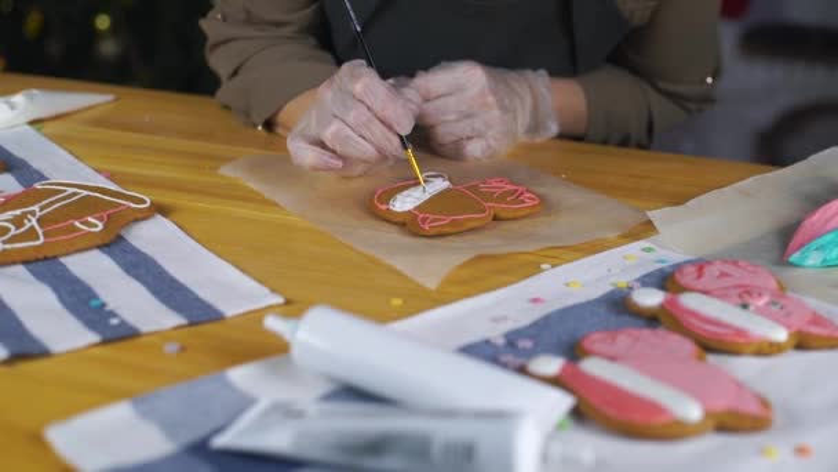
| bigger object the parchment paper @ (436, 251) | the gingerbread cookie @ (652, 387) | the parchment paper |
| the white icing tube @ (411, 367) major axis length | 16 cm |
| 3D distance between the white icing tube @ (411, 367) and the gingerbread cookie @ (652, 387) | 13 cm |
